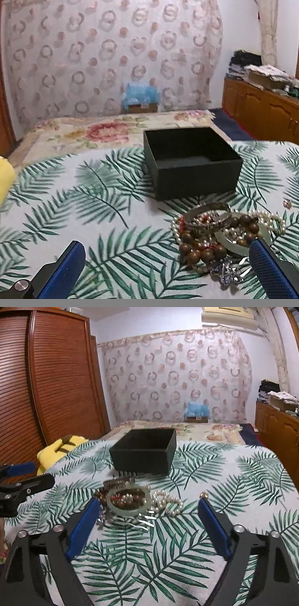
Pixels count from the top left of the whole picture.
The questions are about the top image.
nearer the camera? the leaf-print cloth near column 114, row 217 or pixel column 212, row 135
the leaf-print cloth near column 114, row 217
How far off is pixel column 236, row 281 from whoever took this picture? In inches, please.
approximately 6.3 in
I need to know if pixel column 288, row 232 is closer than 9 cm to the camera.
no
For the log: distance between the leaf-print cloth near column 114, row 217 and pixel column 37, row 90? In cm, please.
approximately 214.4 cm
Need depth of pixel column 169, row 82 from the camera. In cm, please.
approximately 216.6 cm
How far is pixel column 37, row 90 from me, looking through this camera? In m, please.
approximately 1.899 m
